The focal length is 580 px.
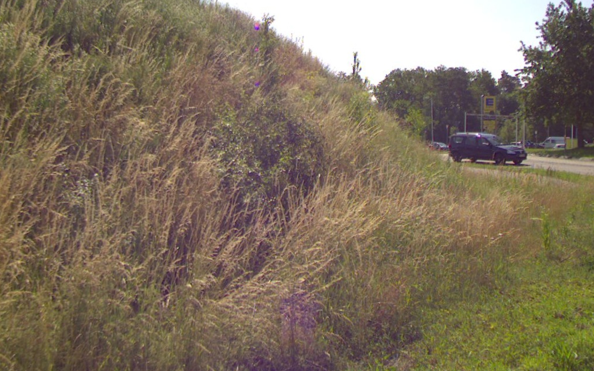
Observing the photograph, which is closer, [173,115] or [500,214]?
[173,115]

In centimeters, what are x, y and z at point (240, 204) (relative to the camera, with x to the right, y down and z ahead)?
(-60, 19, 616)

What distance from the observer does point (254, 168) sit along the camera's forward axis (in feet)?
20.2

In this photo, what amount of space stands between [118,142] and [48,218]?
210cm

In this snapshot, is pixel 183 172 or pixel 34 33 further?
pixel 34 33

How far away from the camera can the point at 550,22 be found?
3870 centimetres

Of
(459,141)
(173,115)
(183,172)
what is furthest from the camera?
(459,141)

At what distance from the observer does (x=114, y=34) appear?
8.55 m

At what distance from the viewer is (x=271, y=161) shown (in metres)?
6.86

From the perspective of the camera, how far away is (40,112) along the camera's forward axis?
218 inches

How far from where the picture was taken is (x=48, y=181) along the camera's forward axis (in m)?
5.18

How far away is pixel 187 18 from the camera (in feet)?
35.6

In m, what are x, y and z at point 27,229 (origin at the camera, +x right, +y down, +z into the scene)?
(-2.25, 0.36, 4.74)

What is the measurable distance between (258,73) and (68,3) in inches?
136

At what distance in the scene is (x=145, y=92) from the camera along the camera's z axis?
762 centimetres

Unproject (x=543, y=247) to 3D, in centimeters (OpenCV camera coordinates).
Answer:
(350, 84, 873)

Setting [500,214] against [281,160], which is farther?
[500,214]

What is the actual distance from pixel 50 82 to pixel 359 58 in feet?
50.3

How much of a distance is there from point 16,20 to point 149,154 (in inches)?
119

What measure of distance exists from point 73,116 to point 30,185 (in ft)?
3.64

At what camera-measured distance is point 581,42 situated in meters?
38.0

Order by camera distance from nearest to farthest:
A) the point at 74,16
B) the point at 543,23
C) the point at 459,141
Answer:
the point at 74,16 → the point at 459,141 → the point at 543,23

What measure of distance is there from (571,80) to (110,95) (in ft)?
128
